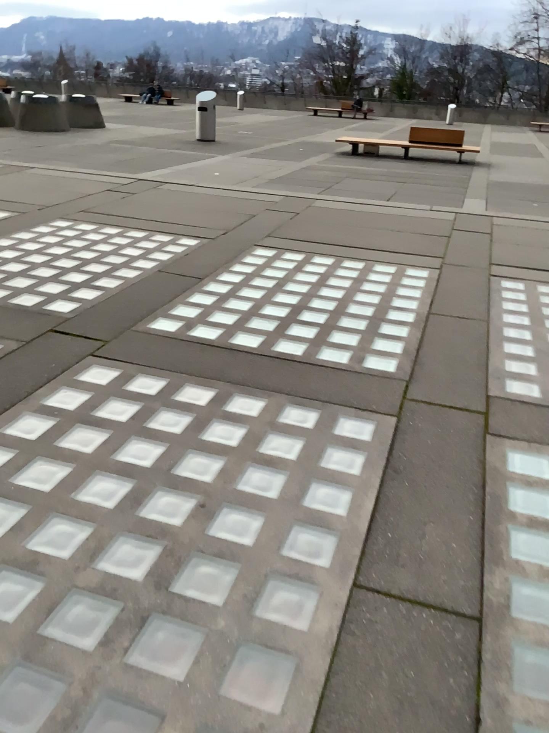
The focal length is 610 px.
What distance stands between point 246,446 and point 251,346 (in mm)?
1027

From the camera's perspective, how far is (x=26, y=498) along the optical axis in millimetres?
2232

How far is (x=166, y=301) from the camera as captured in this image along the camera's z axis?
4.17 metres

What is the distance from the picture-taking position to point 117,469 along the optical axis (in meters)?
2.43

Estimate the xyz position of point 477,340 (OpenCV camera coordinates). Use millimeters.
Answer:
(1276, -111, 3811)

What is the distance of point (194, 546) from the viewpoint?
205 centimetres

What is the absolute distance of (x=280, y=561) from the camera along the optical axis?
6.60ft

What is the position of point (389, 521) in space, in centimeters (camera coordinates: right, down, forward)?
(42, 59, 222)

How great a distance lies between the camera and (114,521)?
2.15 m

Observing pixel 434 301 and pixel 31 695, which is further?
pixel 434 301

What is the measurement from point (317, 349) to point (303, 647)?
206 centimetres

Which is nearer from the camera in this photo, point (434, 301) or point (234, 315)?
point (234, 315)

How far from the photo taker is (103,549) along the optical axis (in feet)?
6.64

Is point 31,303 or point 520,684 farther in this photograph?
point 31,303

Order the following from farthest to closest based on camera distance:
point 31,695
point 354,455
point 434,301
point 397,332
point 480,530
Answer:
point 434,301, point 397,332, point 354,455, point 480,530, point 31,695

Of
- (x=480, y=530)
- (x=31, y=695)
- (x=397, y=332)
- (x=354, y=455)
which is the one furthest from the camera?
(x=397, y=332)

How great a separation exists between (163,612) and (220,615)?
0.56 feet

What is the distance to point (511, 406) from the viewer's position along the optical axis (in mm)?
3025

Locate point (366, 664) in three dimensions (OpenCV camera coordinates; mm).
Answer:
(253, 836, 1669)

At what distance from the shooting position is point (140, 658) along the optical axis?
166 centimetres

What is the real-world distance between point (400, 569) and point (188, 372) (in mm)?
1636

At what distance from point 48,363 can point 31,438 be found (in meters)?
0.75

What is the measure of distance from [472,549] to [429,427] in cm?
83
